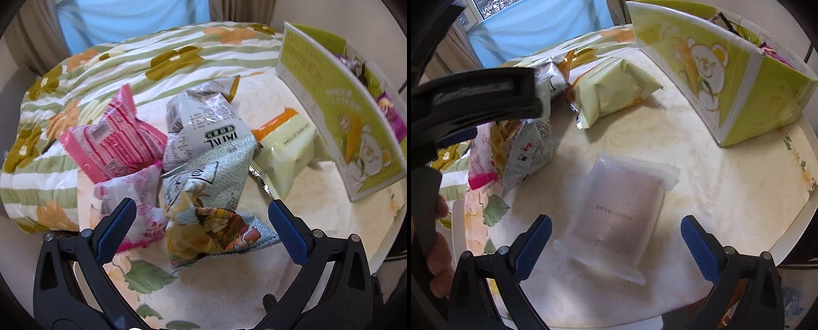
what is the distance from camera to the frosted white packet at column 617, row 211 minus the distance to the green snack box at column 729, row 76 -> Along the optical axis, the frosted white packet at column 617, row 211 is offset behind the green snack box at column 729, row 76 by 2.3 inches.
what is the distance from camera to the point at column 686, row 208 minus the distance to the point at column 522, row 248 -> Along the optical axis, the point at column 686, row 208 is offset behind the point at column 522, row 248 by 2.5 inches.
what is the distance from camera to the point at column 530, row 168 minus the distance to the point at column 626, row 235 -> Along the optical axis, the point at column 530, row 168 is offset behind the point at column 626, row 235 by 1.0 inches.
what is the distance from camera to the point at column 667, row 115 minus the distance to the point at column 536, row 274 -> Along the optical axis, the point at column 667, row 115 is offset behind the point at column 536, row 274 by 2.3 inches.
what is the distance from camera to the point at column 558, row 158 minus the distance to the round floral table at column 742, row 198 -> Along the optical axis, the point at column 558, row 158 is offset behind the round floral table at column 742, row 198 by 2.0 inches.
How far apart are the green snack box at column 729, row 76 and the point at column 530, row 168 in real space, point to point? -> The estimated distance from the point at column 530, row 168 to the green snack box at column 729, row 76 is 8.2 inches.
